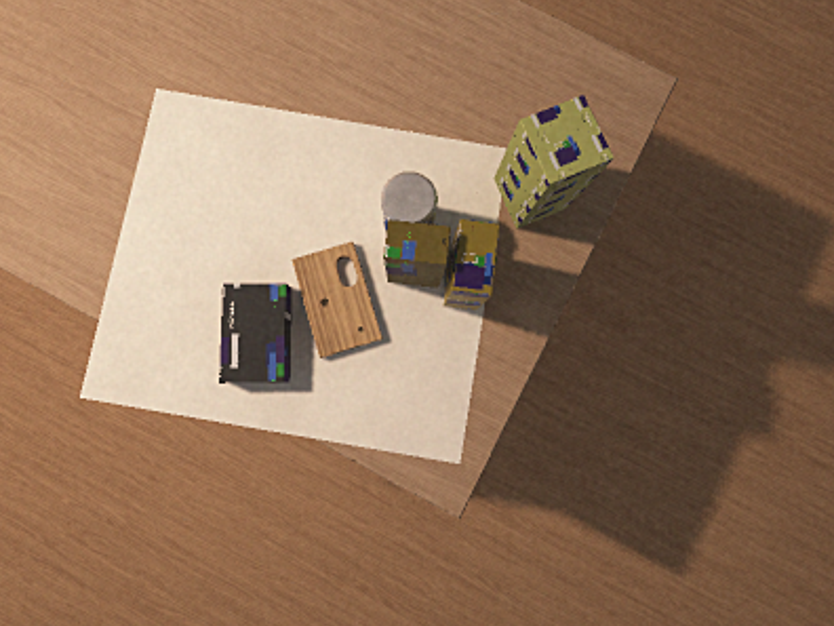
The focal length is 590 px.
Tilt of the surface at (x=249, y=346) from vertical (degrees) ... 90
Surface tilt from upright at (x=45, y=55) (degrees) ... 90
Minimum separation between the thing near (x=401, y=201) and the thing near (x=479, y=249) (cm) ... 3.1
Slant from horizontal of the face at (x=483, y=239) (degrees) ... 0
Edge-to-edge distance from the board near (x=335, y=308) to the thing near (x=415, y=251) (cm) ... 2.9
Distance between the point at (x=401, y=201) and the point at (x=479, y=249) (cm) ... 10.8
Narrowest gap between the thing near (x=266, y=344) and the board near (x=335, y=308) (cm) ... 1.2
